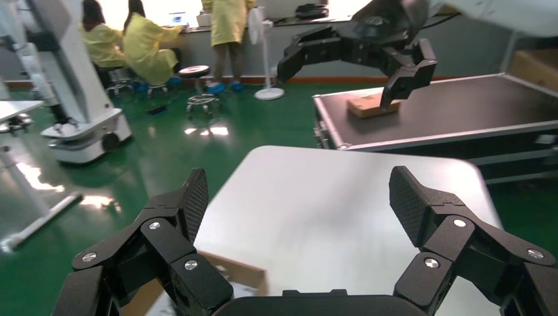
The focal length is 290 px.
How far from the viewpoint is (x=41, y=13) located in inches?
74.94

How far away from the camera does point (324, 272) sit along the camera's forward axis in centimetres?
47.9

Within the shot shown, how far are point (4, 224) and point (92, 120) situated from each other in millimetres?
936

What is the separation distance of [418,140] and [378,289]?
3.350ft

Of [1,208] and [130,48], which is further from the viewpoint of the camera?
[130,48]

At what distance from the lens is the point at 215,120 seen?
9.590 feet

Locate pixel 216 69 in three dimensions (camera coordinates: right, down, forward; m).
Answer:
(-0.808, -1.178, 3.663)

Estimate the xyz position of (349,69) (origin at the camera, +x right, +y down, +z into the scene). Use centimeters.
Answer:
(90.8, -120.7, 375.2)

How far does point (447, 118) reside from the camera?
1.45 metres

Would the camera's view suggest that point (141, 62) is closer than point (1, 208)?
No

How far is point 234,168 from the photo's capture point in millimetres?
2230

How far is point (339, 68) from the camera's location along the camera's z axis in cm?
375.4

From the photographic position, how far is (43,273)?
1455mm

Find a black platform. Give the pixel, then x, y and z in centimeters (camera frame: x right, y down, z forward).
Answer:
[460,105], at (98.9, -30.6, 155.8)

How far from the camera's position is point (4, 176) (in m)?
2.19

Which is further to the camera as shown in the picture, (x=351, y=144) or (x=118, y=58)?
(x=118, y=58)

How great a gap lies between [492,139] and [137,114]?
122.78 inches

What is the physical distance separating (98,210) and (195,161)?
2.462 ft
